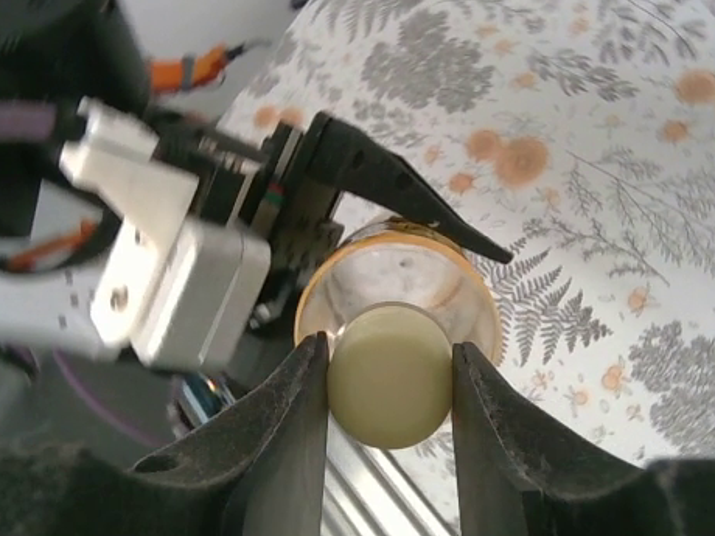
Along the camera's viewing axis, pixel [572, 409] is 429 mm out.
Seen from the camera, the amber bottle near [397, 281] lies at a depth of 168 mm.
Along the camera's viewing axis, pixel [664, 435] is 392 mm out.
